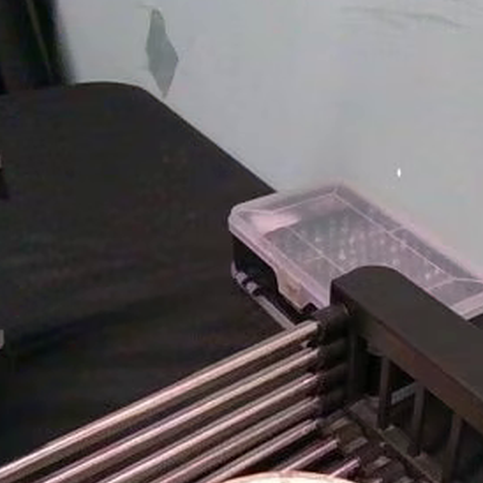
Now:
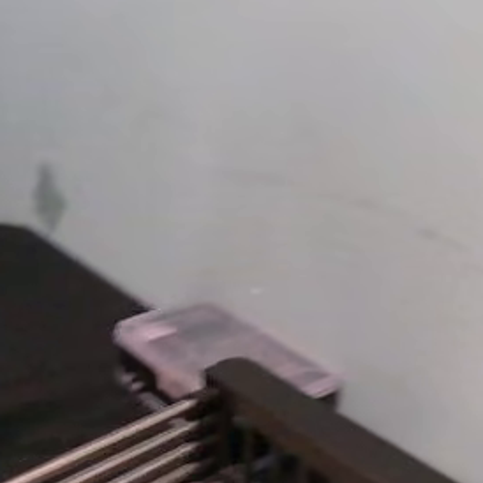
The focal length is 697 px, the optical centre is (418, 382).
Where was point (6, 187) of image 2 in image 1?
[117, 41]
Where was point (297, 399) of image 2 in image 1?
[449, 330]
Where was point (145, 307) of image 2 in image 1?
[266, 185]
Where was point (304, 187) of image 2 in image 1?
[469, 30]
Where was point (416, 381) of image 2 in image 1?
out of view
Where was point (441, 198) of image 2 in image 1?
out of view
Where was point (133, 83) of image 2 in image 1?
out of view
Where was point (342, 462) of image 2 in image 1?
out of view
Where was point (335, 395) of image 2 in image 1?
out of view
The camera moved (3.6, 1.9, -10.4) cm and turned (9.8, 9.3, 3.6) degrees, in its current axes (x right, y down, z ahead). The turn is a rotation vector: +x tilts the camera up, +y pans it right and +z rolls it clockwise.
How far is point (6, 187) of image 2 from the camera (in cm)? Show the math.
In image 1: (117, 41)
Lens distortion: too large to triangulate
Estimated depth ≈ 81.2 cm
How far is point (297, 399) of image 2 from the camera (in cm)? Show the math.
In image 1: (449, 330)
Lens distortion: small
Corrected for the turn = (449, 330) rotated by (-9.8, -9.3, -3.6) degrees = (336, 451)
Parallax in y = 451 − 399 = 52 px
Pixels from centre = 451 − 382 = 69 px
Depth = (focal length × move down − pixels from centre × move ahead) / parallax = (697 × 1.9 − 69 × (-10.4)) / 52 = (1324.3 − (-717.6)) / 52 = 2041.9 / 52 = 39.3 cm
